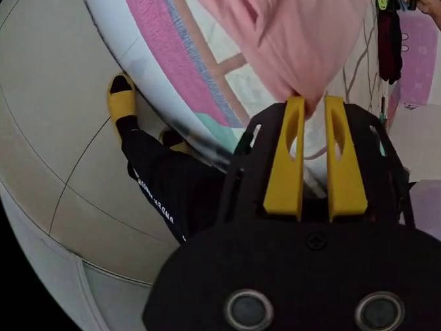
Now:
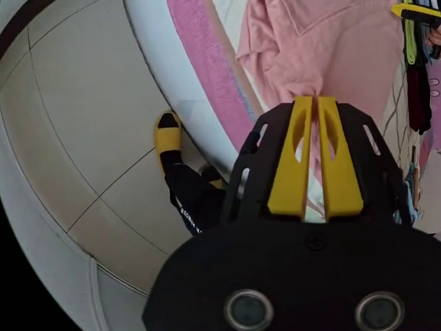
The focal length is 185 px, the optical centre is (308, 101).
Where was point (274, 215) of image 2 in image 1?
on the gripper
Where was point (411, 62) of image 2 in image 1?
[383, 7]
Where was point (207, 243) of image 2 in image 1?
on the gripper
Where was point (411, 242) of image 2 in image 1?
on the gripper
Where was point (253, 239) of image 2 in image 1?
on the gripper
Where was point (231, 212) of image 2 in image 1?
on the gripper
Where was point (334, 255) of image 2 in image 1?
on the gripper
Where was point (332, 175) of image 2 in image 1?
moved
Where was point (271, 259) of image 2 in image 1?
on the gripper
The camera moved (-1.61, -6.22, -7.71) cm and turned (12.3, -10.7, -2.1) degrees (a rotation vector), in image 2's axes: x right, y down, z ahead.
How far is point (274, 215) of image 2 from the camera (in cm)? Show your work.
Match in image 1: it moves with the camera, so can't triangulate
Depth by eye ≈ 6.2 cm
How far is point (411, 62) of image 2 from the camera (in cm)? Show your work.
Match in image 1: (383, 7)
Lens distortion: too large to triangulate
Depth by eye ≈ 75.4 cm
